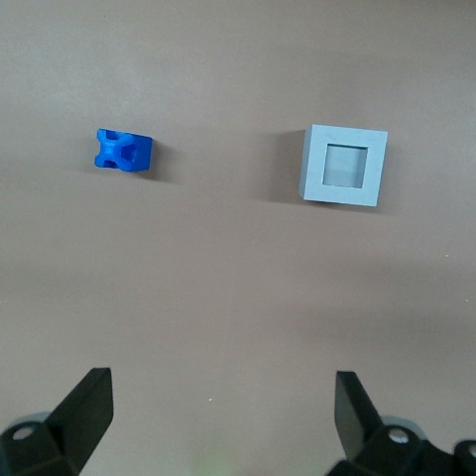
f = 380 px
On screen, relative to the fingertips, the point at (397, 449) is lower.
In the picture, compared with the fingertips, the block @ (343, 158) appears higher.
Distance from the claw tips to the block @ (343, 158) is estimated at 368 mm.
